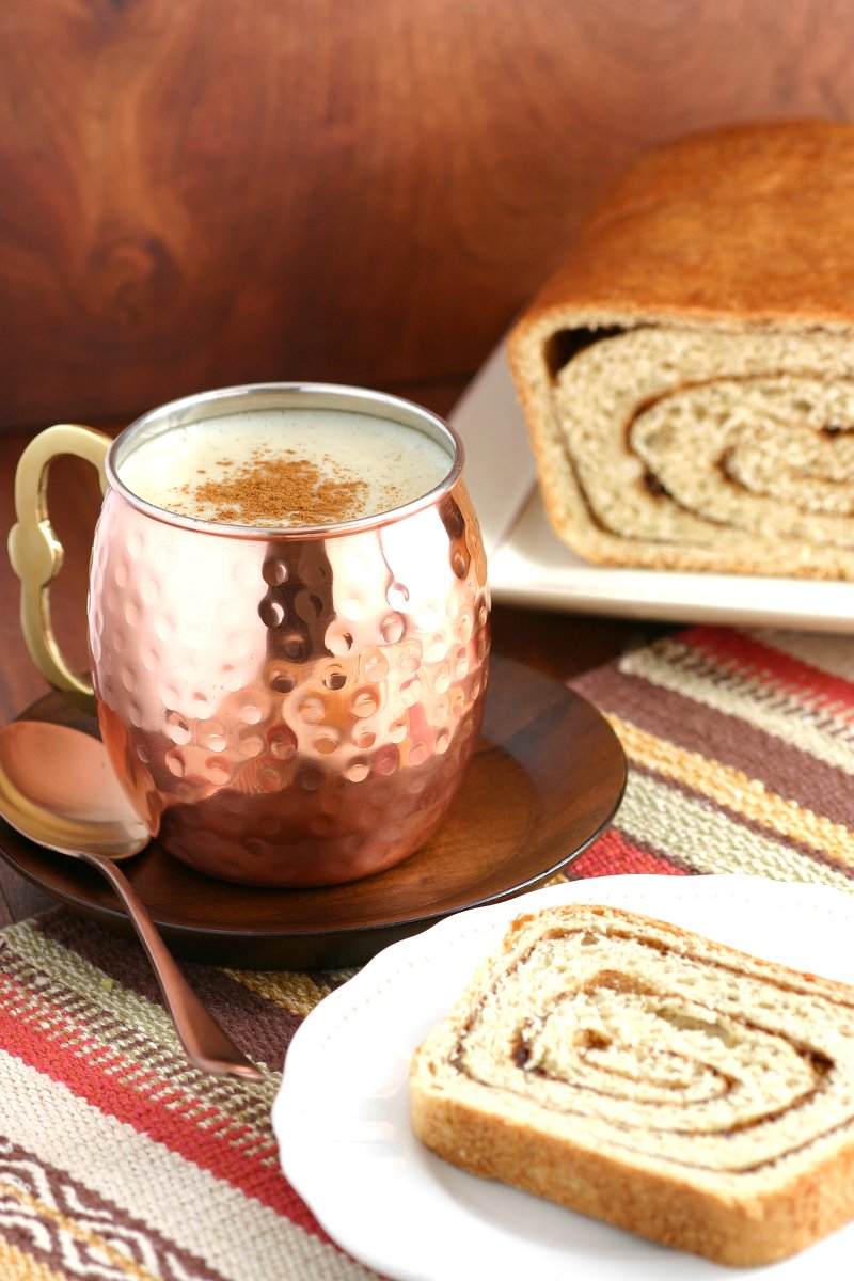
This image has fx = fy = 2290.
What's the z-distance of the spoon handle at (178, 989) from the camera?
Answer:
Around 46.4 cm.
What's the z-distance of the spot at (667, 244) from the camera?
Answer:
Around 69.4 cm.
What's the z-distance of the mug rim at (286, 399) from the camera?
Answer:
Around 53.2 cm.
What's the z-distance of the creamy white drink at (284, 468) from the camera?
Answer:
Around 51.1 cm.
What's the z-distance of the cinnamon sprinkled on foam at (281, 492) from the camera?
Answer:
Around 49.8 cm.
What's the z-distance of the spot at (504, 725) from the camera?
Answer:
Around 56.3 cm.
